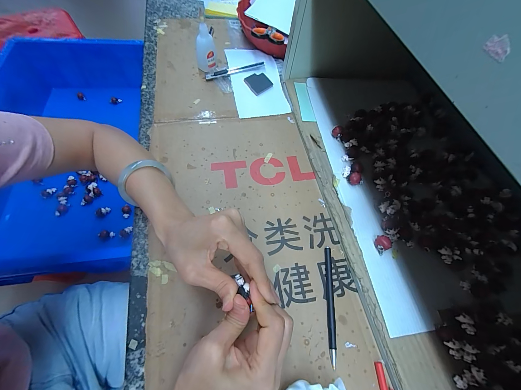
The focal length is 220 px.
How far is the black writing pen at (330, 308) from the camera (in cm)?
28.5
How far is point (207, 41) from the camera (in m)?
0.419
